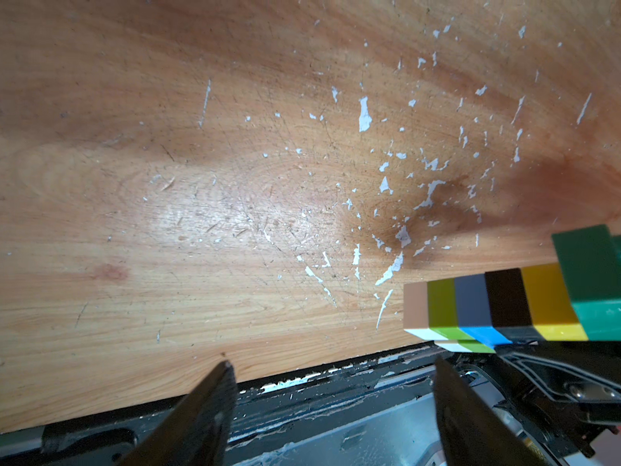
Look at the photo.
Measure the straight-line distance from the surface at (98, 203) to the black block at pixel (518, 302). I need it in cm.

Best guess: 24.2 cm.

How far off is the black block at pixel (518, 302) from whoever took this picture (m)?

Its depth is about 0.154 m.

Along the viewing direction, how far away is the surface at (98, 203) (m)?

Roughly 0.140 m from the viewpoint.

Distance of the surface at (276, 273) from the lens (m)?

Looks like 0.200 m.

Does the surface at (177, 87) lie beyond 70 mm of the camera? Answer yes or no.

Yes.

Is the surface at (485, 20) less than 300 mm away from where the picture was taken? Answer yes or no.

Yes.

